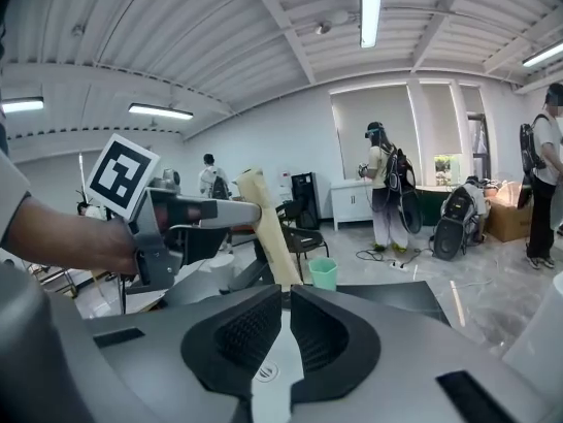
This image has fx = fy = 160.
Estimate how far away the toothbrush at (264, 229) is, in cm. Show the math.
True size ≈ 3.5 cm
Opposite edges: (255, 233), (279, 225)
Size in pixels = √((279 - 255)² + (233 - 225)²) = 25 px
Depth = focal length × true size / size in pixels = 160 × 3.5 / 25 = 22.4 cm
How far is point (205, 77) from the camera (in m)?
1.857
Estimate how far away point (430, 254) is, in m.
1.379
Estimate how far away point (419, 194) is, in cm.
194.2
